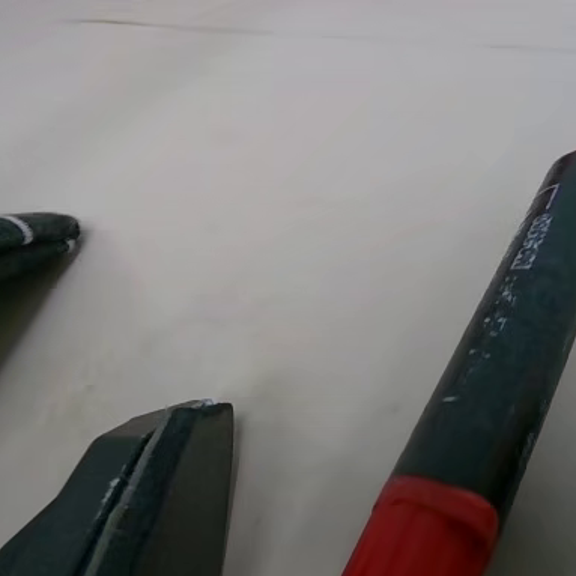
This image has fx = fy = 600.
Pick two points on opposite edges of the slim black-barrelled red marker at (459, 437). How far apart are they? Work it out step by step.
Actual size ≈ 1.5 cm
Edge pixels: (420, 421), (525, 464)
Apparent size = sqrt((525 - 420)^2 + (464 - 421)^2) = 113 px
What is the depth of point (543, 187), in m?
0.119
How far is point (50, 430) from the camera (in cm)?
10.6
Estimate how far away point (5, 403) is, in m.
0.111
